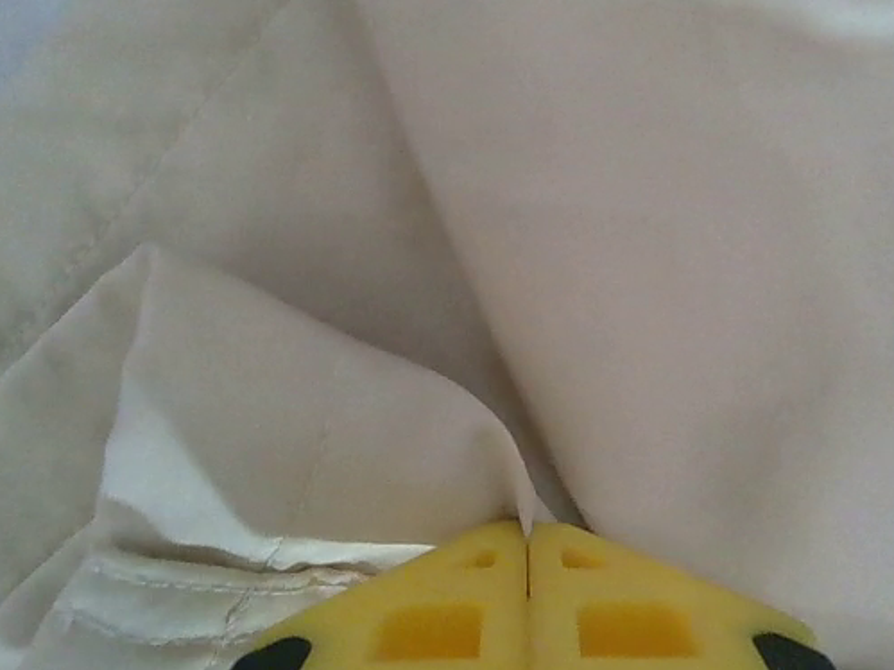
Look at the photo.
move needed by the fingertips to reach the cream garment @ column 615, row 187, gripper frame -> It needs 13 mm right, 41 mm up and 35 mm forward.
